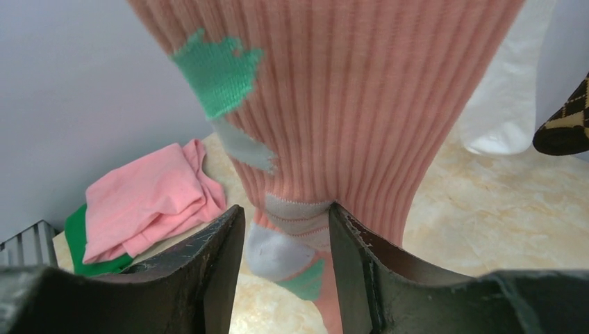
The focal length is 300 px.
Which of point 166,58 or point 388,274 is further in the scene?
point 166,58

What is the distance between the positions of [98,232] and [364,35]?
21.33 inches

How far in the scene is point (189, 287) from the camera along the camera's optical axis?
6.9 cm

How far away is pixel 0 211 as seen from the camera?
53.6cm

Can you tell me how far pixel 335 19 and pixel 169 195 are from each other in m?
0.484

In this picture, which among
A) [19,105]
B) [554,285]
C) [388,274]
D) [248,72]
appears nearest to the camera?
[554,285]

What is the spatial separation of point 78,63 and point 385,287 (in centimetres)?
62.1

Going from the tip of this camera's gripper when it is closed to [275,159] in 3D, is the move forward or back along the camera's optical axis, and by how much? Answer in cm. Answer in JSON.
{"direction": "back", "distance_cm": 3.4}

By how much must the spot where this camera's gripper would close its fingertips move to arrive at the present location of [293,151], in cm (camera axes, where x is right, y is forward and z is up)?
(0.3, -3.7, 2.7)

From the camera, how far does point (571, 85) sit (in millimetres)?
417

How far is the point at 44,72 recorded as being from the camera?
1.580ft

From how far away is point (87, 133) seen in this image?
22.18 inches

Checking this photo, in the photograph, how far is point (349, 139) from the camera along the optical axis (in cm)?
10.8

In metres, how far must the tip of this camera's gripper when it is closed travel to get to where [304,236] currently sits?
0.017

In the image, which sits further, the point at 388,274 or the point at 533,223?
the point at 533,223

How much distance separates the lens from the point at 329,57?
0.088m

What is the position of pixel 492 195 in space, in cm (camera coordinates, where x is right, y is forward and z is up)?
(28.6, 43.1, -3.9)

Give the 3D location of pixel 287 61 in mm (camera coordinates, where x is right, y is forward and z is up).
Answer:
(-2, 88, 31)

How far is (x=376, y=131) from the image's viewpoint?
0.107m

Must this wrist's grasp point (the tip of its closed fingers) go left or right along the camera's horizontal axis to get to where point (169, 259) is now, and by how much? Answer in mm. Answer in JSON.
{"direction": "left", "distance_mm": 30}

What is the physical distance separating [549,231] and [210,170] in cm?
53.9

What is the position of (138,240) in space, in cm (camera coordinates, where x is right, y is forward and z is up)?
(-24.2, 46.3, -11.0)

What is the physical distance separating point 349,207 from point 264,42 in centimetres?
8.2

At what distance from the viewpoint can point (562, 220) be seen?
0.386 metres

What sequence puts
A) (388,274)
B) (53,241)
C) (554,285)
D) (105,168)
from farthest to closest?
(105,168) > (53,241) > (388,274) > (554,285)

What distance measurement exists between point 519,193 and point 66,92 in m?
0.741

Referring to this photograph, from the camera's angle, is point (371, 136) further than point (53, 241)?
No
